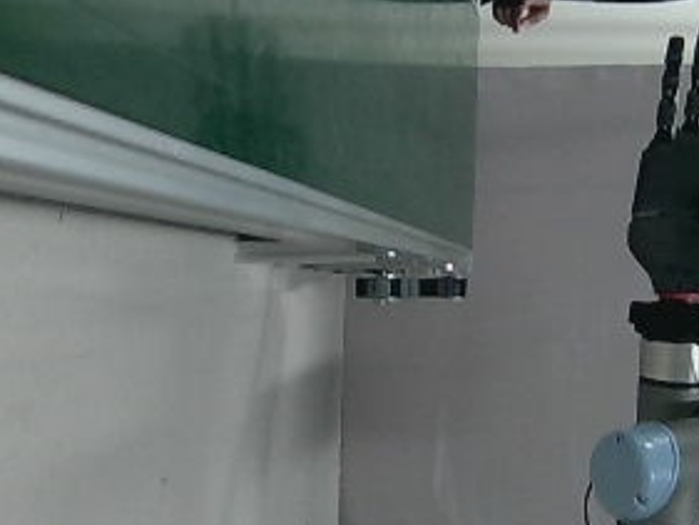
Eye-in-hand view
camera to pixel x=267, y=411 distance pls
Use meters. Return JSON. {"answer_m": 1.21}
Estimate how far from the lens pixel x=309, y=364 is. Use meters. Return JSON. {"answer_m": 1.36}
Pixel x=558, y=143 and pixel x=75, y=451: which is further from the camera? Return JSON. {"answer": "pixel x=558, y=143"}
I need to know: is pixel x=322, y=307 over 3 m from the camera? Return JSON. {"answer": false}
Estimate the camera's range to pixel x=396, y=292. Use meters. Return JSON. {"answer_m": 1.18}
